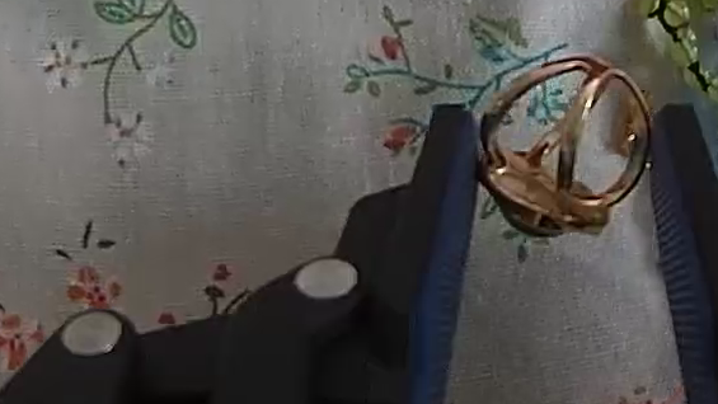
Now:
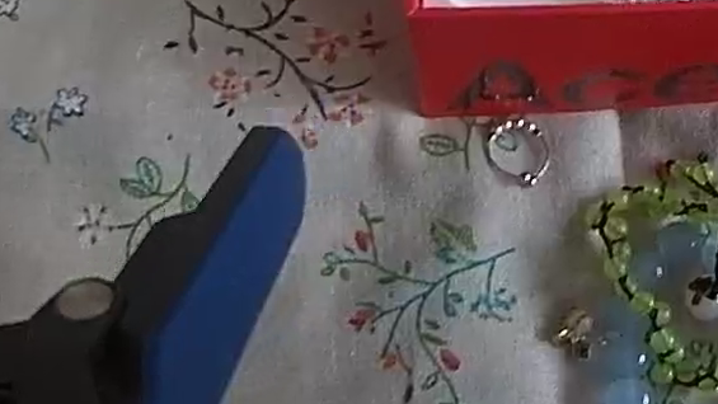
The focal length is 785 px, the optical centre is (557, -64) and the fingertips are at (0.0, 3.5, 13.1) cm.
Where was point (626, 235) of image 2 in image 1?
[688, 20]
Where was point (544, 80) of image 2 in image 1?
out of view
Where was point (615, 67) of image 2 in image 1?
out of view
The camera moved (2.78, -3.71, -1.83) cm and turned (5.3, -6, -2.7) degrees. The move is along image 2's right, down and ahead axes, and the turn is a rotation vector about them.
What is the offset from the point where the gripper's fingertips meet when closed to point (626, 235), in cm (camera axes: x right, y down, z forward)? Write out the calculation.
Match in image 1: (688, 20)
Lens distortion: large, but it mostly cancels out here
Corrected for the turn = (688, 20) rotated by (-5.3, 6, 2.7) degrees = (771, 106)
Parallax in x = 771 - 626 = 145 px
Pixels from centre = 771 - 557 = 214 px
Depth = (focal length × move right - pixels from centre × move ahead) / parallax = (785 × 2.78 - 214 × (-1.83)) / 145 = (2182.3 - (-391.62)) / 145 = 2573.92 / 145 = 17.8 cm
Right of the camera ≈ 1.6 cm
Down from the camera ≈ 7.1 cm
Offset = (right, down, depth) - fingertips = (1.6, 7.1, 17.8) - (0.0, 3.5, 13.1) = (1.6, 3.6, 4.7) cm
Between the fingers? no
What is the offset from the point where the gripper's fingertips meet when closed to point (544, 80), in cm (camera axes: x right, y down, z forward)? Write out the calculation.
Match in image 1: out of view, so can't triangulate
Depth ≈ 18.0 cm
Right of the camera = (x - centre x) × depth / focal length = (544 - 557) × 18.0 / 785 = -0.3 cm
Down from the camera = (y - centre y) × depth / focal length = (80 - (-64)) × 18.0 / 785 = 3.3 cm
Offset = (right, down, depth) - fingertips = (-0.3, 3.3, 18.0) - (0.0, 3.5, 13.1) = (-0.3, -0.2, 4.9) cm
Between the fingers? no
